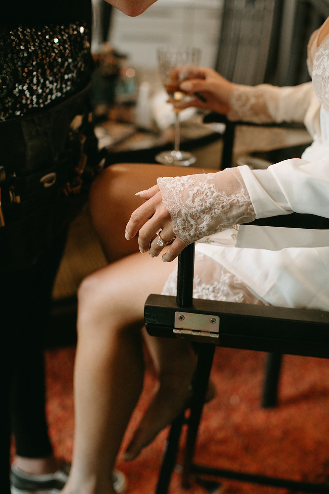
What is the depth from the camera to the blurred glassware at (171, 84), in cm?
100.4
